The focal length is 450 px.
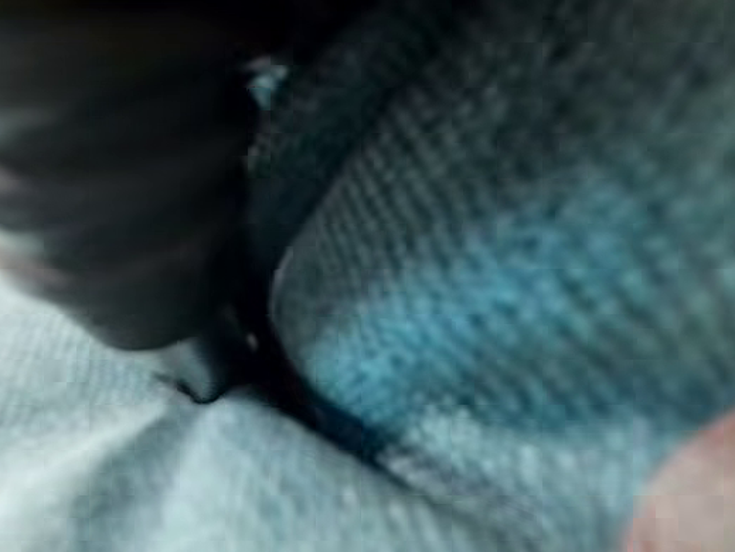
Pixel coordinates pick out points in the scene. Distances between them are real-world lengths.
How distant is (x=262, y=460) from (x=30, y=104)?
0.058 m

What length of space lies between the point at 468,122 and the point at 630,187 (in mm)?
21

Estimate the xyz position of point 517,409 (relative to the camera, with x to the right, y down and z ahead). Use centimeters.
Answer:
(1.8, 1.6, 5.5)

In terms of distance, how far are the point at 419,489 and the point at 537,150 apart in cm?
4.7

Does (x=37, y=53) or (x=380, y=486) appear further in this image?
(x=380, y=486)

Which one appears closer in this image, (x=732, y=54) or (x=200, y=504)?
(x=732, y=54)

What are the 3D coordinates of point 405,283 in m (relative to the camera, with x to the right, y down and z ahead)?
(0.006, 0.001, 0.066)

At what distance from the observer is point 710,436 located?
0.045 metres

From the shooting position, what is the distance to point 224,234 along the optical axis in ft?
0.223

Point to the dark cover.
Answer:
(121, 164)

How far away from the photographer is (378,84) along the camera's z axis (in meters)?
0.068

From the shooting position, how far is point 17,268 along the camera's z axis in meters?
0.060

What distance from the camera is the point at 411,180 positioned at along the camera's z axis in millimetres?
65

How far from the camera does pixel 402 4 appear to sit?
0.064 m

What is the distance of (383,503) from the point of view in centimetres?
6.2

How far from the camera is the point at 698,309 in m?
0.045

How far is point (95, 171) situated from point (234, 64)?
0.069 feet
